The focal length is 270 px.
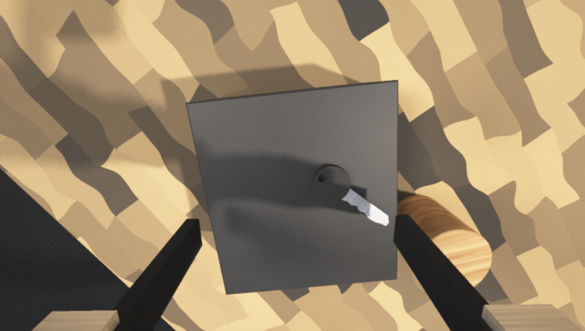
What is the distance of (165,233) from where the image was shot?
223mm

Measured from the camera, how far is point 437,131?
200 mm

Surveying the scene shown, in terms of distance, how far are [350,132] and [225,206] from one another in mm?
76

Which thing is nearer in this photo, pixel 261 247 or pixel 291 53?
pixel 261 247

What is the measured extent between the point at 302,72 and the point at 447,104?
10.9cm

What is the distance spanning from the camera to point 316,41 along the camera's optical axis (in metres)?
0.182

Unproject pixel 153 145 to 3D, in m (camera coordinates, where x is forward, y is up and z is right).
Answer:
(0.202, 0.015, -0.106)

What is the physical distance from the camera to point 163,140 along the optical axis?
0.658 feet

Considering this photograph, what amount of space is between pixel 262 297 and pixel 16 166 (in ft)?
0.737

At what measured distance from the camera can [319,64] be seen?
186 millimetres

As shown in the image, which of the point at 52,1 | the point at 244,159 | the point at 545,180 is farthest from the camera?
the point at 545,180

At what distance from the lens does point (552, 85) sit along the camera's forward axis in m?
0.191

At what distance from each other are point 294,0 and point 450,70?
0.391 feet

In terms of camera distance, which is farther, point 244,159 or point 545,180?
point 545,180

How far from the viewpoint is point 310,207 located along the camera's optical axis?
0.142m

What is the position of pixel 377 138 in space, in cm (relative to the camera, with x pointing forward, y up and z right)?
(13.2, 1.3, 4.2)

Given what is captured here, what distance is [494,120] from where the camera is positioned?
0.198m
